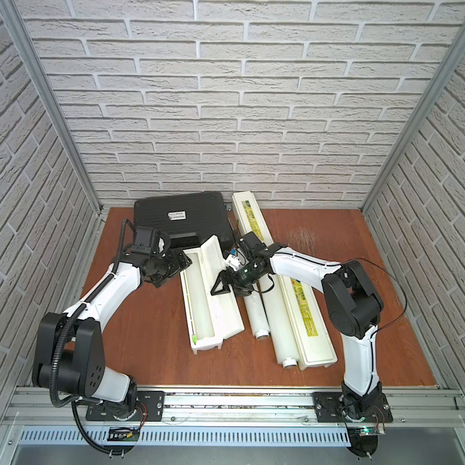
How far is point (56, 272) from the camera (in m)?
0.962
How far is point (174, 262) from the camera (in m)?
0.788
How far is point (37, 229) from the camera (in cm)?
85.9
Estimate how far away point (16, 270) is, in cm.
77.0
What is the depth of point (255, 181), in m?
1.165
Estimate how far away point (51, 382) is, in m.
0.394
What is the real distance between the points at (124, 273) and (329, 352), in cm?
58.7
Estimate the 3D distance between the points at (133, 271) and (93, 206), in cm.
75.9
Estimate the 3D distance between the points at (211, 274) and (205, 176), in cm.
44.4
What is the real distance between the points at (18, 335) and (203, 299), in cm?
52.4
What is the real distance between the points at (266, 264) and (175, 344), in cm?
38.8
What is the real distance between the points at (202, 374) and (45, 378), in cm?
46.9
